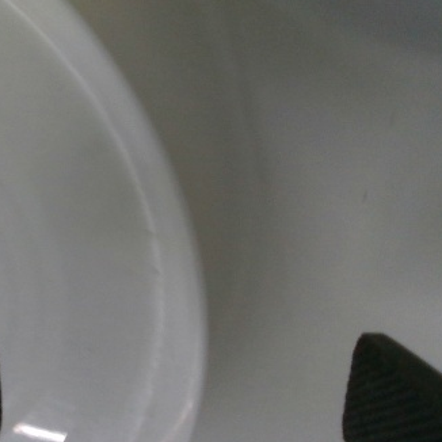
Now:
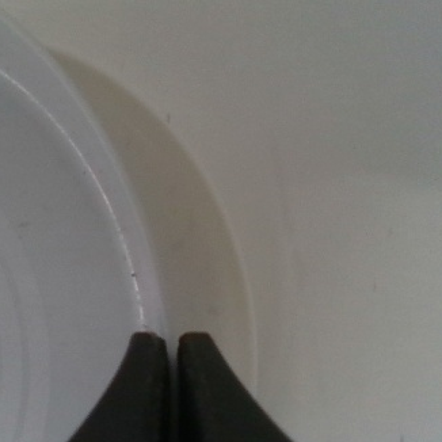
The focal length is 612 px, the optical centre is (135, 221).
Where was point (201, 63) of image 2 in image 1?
out of view
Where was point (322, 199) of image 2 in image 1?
[295, 84]
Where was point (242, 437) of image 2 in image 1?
on the gripper
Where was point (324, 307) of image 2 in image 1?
[296, 222]
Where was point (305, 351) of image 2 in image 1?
[272, 273]
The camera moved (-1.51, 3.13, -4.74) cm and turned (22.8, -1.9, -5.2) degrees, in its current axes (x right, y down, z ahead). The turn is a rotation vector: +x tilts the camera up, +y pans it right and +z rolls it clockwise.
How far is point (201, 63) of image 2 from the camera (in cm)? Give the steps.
In image 1: out of view, so can't triangulate
Depth ~ 18.1 cm
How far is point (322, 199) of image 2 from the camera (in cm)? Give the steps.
In image 1: (295, 84)
Lens distortion: small
With the camera's turn undone = (295, 84) rotated by (-22.8, 1.9, 5.2) degrees = (317, 347)
Parallax in y = 347 - 199 = 148 px
Pixels from centre = 347 - 221 = 126 px
Depth = (focal length * move down - pixels from centre * move ahead) / parallax = (612 * 3.13 - 126 * (-4.74)) / 148 = (1915.56 - (-597.24)) / 148 = 2512.8 / 148 = 17.0 cm
